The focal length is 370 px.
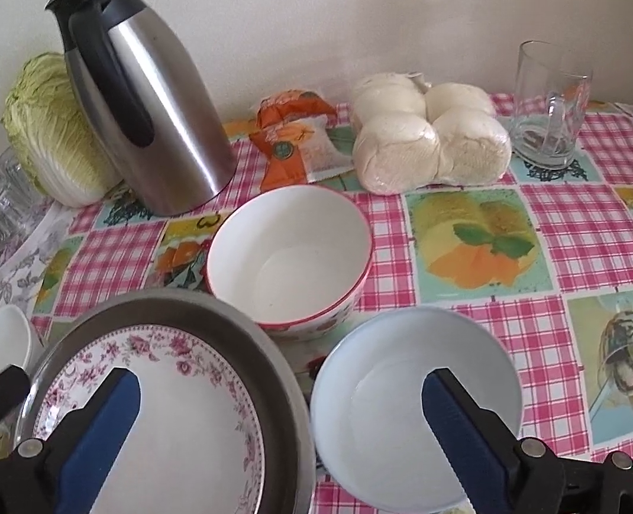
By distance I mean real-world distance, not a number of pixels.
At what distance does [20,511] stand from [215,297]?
18.4 centimetres

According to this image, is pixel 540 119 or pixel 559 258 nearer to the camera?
pixel 559 258

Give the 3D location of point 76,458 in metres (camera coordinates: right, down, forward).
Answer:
(-0.054, 0.047, 0.060)

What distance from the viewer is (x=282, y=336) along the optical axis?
23.1 centimetres

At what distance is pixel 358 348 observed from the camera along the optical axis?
201mm

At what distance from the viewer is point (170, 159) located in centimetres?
32.7

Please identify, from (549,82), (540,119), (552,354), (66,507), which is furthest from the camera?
(540,119)

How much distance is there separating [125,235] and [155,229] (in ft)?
0.14

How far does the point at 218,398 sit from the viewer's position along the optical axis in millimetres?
203

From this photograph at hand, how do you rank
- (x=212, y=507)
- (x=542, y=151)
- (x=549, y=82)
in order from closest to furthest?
(x=212, y=507)
(x=549, y=82)
(x=542, y=151)

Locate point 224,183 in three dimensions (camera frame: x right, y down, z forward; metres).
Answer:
(-0.100, -0.082, 0.384)

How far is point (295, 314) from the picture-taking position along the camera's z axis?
0.891 ft

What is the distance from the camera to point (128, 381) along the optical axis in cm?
9.8

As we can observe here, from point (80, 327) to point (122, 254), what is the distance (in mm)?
138

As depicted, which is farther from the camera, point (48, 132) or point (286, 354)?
point (48, 132)

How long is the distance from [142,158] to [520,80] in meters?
0.39

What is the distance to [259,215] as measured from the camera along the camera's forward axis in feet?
0.90

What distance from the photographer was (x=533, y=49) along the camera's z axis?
270 mm

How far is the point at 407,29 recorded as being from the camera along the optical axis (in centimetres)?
39.3

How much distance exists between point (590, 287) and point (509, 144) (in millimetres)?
139

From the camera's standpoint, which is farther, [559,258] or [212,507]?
[559,258]

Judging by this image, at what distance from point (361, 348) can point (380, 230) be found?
12.9cm

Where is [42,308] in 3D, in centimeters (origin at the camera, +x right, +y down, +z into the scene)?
(-31.6, 5.8, 32.9)
